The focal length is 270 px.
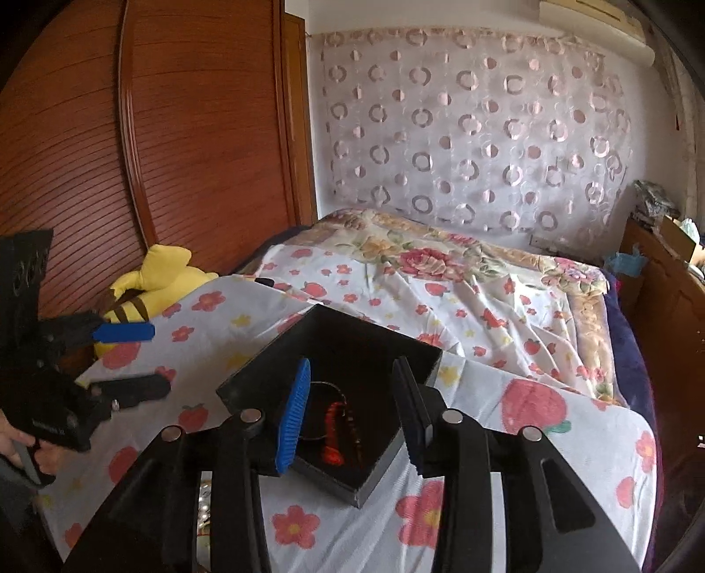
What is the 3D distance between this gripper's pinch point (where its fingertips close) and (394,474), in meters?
0.111

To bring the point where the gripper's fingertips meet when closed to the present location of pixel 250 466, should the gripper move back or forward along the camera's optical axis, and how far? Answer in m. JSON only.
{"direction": "back", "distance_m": 0.072}

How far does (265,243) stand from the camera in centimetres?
114.4

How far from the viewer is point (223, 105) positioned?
0.716 meters

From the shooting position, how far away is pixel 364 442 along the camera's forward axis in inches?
7.38

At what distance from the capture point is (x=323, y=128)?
1.852 meters

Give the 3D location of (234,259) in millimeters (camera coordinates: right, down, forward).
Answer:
(-470, -152, 1014)

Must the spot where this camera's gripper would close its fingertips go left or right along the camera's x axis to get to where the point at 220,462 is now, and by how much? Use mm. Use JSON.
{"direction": "left", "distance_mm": 35}

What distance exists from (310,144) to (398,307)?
181.0 cm

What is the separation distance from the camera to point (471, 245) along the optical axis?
1.103m

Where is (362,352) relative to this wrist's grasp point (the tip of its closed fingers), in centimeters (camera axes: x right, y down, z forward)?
(0.9, 1.3, 11.3)

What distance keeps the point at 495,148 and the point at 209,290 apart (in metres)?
1.809

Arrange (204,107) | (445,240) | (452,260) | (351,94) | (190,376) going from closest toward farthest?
(190,376)
(204,107)
(452,260)
(445,240)
(351,94)

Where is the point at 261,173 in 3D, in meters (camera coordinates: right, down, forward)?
(-0.376, -0.521, 1.011)

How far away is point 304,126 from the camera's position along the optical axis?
1802 mm

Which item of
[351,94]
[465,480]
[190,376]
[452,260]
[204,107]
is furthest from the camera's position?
[351,94]

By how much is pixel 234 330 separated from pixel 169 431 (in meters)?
0.270

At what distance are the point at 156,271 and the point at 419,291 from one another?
2.435ft

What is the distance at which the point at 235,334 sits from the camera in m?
0.312

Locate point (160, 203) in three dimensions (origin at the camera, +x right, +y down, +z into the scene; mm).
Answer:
(-595, -292, 653)

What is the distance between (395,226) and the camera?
1.229m

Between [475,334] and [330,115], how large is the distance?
1.934m

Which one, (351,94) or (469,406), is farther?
(351,94)

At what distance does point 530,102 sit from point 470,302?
1487mm

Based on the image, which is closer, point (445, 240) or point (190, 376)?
point (190, 376)

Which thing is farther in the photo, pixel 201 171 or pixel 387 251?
pixel 387 251

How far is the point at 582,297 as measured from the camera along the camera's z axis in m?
0.729
